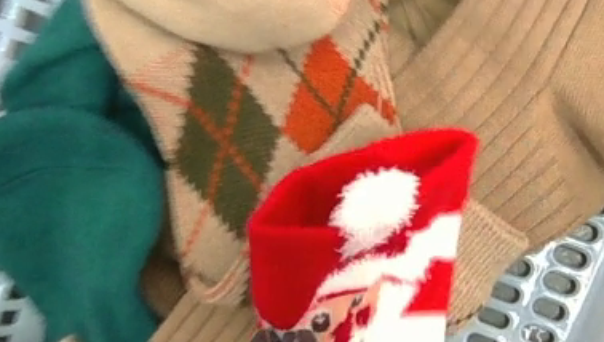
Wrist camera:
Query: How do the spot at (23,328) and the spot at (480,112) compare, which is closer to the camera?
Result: The spot at (480,112)
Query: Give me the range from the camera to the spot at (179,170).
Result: 202 millimetres
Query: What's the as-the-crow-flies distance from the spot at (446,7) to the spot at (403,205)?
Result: 109 millimetres
